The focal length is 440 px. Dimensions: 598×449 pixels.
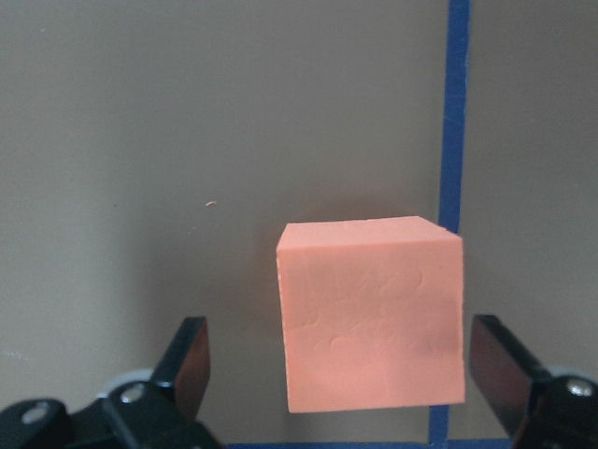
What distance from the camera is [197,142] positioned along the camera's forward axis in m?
0.199

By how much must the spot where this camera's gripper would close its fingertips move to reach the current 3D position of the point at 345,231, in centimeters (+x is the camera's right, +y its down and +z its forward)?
(0.4, -3.5, 1.6)

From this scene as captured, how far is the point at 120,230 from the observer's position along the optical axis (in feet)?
0.673

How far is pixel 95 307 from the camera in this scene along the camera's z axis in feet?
0.690

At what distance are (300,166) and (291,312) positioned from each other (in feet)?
0.252

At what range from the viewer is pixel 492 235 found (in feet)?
0.677

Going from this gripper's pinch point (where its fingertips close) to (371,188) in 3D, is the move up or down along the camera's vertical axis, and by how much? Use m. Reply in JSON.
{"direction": "up", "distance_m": 0.055}

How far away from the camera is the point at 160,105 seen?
7.74 inches

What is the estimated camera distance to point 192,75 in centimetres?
19.5

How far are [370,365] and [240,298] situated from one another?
0.265ft

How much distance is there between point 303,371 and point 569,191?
15.0cm

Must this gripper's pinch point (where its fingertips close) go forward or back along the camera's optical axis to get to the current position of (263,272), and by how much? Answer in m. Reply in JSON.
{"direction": "forward", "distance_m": 0.049}

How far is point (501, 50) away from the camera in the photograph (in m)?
0.194

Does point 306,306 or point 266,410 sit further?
point 266,410

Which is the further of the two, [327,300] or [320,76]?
[320,76]

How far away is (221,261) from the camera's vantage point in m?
0.207

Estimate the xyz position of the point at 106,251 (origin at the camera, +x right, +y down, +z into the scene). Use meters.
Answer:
(-0.094, 0.013, 0.206)

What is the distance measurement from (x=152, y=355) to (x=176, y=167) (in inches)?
3.66

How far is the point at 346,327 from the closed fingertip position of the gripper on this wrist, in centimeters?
1.0

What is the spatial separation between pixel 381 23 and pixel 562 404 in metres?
0.162

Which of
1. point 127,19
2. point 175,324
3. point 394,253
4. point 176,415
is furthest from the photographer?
point 175,324

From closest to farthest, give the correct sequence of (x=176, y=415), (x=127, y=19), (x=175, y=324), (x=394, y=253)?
(x=176, y=415), (x=394, y=253), (x=127, y=19), (x=175, y=324)

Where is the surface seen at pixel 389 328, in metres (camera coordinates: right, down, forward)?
(0.028, 0.036, 0.150)

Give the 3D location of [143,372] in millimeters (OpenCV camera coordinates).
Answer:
(-80, 74, 215)

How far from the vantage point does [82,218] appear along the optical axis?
20.4 cm

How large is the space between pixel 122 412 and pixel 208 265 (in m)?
0.117

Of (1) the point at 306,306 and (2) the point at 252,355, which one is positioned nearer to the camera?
(1) the point at 306,306
